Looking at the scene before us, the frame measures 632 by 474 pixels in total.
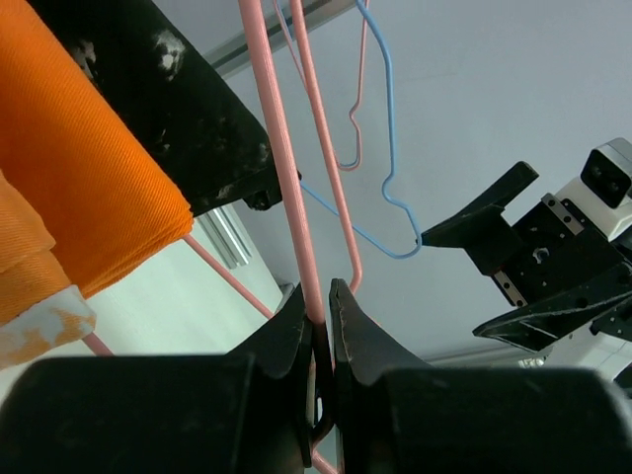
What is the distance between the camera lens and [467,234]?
375 mm

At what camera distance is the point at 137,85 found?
0.914 feet

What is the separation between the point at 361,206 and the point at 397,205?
69mm

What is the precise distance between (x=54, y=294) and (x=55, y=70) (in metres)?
0.104

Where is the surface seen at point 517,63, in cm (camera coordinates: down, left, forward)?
(-27.3, -30.9, 59.8)

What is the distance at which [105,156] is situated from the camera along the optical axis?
0.576ft

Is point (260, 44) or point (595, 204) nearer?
point (260, 44)

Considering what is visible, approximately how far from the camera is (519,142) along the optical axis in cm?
65.3

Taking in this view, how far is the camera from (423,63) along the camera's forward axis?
622mm

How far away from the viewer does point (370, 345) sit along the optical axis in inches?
3.28

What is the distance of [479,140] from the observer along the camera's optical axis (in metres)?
0.663

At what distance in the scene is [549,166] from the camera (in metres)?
0.662

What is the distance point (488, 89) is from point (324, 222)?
381 millimetres

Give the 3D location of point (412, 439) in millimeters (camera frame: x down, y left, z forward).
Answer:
(16, -7, 30)

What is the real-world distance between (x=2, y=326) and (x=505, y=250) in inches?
14.55

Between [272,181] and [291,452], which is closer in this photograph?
[291,452]

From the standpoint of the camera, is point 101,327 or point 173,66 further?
point 101,327
